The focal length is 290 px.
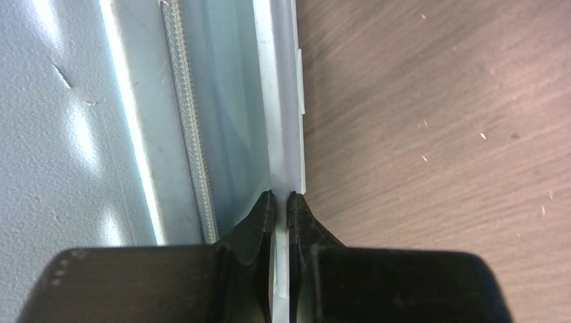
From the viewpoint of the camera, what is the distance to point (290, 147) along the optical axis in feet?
0.49

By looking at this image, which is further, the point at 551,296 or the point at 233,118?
the point at 551,296

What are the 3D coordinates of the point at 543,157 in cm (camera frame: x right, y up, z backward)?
(14.6, 0.2, -16.3)

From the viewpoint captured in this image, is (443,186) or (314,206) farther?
(314,206)

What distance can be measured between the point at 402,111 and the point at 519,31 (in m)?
0.07

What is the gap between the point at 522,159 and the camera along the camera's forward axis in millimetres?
167

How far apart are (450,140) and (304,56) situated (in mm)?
112

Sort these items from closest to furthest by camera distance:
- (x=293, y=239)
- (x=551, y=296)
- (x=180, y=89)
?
(x=293, y=239)
(x=180, y=89)
(x=551, y=296)

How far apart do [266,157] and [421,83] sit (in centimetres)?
10.9

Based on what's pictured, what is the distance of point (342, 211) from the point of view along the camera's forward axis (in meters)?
0.23

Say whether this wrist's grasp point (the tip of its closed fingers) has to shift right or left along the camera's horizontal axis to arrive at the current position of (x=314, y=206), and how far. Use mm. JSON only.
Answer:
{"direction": "right", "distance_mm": 27}

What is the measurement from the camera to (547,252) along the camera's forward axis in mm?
176

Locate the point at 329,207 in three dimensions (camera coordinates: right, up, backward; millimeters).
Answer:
(35, -37, -234)

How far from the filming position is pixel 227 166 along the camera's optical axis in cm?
13.4

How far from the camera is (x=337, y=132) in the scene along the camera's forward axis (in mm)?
212

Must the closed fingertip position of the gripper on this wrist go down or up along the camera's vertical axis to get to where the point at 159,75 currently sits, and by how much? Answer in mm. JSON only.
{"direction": "up", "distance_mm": 51}

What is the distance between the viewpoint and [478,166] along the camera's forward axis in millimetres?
178

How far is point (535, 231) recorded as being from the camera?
17.6cm

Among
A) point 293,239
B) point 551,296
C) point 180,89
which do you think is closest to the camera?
point 293,239

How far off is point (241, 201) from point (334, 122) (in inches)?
4.00

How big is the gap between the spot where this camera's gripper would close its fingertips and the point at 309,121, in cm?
8.7

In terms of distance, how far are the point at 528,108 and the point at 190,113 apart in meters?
0.18

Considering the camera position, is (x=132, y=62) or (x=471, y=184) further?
(x=471, y=184)

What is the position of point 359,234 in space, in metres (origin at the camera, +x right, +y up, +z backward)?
(0.058, -0.057, -0.229)

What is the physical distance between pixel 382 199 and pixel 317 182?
0.165ft

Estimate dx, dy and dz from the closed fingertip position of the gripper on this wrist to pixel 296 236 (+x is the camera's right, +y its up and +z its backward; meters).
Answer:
(0.006, -0.004, 0.062)

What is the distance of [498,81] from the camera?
16.1cm
